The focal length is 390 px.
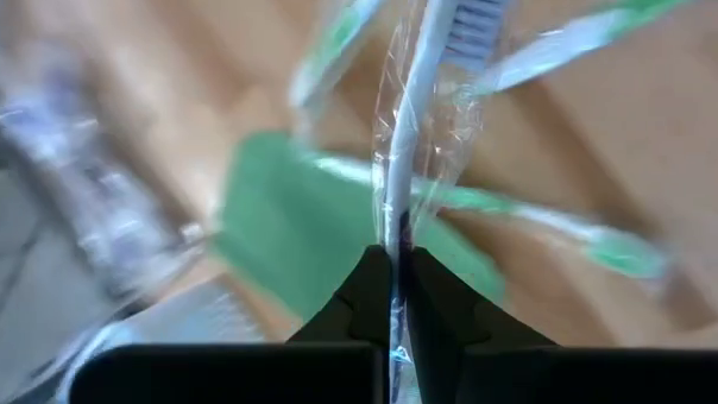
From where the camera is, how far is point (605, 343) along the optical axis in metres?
0.200

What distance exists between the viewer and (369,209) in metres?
0.235

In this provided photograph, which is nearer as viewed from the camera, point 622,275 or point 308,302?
point 622,275

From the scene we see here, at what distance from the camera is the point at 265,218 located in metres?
0.269

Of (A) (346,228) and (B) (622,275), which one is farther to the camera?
(A) (346,228)

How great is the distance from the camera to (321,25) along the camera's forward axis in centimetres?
21.7

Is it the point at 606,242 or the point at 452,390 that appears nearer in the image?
the point at 452,390

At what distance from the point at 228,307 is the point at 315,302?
9.0cm

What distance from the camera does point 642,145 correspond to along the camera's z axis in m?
0.168

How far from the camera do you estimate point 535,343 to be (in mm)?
58

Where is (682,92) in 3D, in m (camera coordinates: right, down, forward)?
(0.134, -0.046, 0.157)

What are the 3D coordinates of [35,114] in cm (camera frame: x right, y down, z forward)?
(-30.2, -8.1, 35.8)

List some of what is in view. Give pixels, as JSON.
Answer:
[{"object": "wrapped toothbrush", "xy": [410, 131]}]

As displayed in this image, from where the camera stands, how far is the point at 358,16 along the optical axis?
0.677 ft

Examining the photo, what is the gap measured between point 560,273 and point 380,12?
0.166 meters

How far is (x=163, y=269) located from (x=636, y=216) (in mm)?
354

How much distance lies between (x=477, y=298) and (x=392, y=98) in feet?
0.514

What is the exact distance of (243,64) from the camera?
248mm
